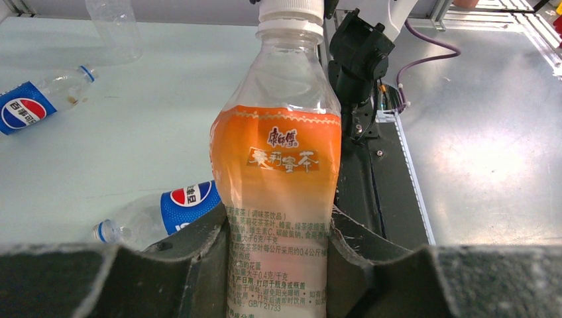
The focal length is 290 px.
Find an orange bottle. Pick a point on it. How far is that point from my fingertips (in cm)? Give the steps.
Where the fingertips would meet: at (278, 193), depth ≈ 14.9 cm
Orange bottle: at (276, 130), depth ≈ 9.5 cm
Ahead = object depth - fingertip depth = 9.5 - 14.9 = -5.4 cm
Right of the fingertips ≈ 0.0 cm
Down from the fingertips ≈ -2.7 cm
Total distance = √(ahead² + right² + down²) = √((-5.4)² + 0.0² + (-2.7)²) = 6.0 cm
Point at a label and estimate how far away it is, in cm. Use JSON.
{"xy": [26, 106], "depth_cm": 43.7}
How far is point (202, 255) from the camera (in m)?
0.067
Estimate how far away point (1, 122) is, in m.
0.423
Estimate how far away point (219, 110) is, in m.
0.509
